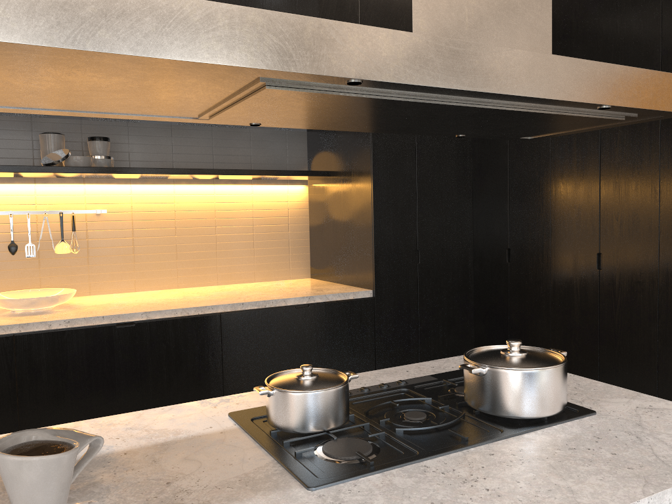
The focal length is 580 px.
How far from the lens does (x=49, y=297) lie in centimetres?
339

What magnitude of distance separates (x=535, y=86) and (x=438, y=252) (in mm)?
3118

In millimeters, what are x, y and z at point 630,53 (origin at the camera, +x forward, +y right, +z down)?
(3213, 1625, -1096)

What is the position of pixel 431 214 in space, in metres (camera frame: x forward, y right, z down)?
(4.21, 0.69, -0.27)

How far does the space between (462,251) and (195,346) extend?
2079 mm

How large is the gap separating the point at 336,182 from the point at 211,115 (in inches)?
124

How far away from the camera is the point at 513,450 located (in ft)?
4.17

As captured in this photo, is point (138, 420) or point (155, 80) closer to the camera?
point (155, 80)

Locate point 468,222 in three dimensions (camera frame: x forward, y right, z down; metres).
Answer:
(4.38, 1.00, -0.22)

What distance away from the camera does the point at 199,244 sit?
4.44 m

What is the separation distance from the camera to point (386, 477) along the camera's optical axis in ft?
3.79

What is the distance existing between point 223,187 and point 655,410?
11.7 ft

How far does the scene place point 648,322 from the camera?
320 centimetres

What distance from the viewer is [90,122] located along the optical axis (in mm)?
4043

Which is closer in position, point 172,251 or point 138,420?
point 138,420

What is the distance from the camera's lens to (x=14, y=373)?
2995mm

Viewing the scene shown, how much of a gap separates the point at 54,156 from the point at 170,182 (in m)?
0.85

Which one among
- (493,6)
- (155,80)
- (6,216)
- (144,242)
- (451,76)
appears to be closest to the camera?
(155,80)

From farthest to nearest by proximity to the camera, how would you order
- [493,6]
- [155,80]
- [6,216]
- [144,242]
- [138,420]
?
[144,242] → [6,216] → [138,420] → [493,6] → [155,80]

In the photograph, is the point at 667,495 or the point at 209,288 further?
the point at 209,288

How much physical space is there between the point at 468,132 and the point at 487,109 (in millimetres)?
368

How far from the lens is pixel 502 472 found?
117cm

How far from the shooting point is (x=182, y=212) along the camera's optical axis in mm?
4371
